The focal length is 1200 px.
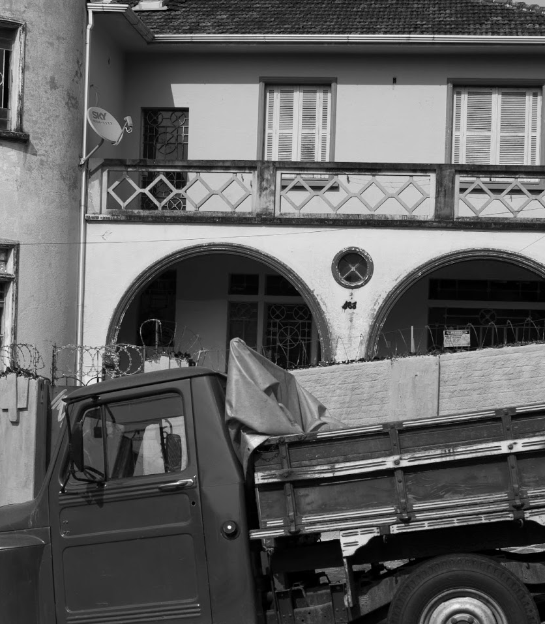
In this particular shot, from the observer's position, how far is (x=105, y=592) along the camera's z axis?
7.06m

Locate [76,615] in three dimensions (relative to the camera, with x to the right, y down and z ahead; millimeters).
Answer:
(-1160, 1796, 7073)

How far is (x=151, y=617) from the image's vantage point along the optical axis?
6969 millimetres

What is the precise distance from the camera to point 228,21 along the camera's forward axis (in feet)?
61.8

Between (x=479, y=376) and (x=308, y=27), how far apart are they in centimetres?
787

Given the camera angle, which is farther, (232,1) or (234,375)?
(232,1)

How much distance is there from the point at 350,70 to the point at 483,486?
1282cm

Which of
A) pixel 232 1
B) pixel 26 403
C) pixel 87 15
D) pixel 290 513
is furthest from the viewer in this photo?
pixel 232 1

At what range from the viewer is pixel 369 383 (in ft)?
41.0

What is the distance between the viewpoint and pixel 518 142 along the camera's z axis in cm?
1873

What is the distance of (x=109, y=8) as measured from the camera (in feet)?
54.3

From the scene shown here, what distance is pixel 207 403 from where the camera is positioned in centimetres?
705

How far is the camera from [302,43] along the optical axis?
59.6ft

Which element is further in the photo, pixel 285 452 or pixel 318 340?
pixel 318 340

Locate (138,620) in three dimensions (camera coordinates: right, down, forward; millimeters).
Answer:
(-782, 1800, 6989)

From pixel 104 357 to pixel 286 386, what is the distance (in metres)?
9.04

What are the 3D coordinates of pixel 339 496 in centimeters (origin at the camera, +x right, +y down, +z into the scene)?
(38, 105, 688)

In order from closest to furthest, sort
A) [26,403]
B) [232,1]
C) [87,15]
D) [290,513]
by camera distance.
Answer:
[290,513], [26,403], [87,15], [232,1]

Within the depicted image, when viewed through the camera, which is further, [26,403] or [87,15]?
[87,15]

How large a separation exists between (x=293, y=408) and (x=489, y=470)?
131 cm

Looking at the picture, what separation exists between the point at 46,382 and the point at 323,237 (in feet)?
18.5

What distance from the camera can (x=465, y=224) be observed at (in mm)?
16589

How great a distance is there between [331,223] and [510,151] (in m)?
3.81
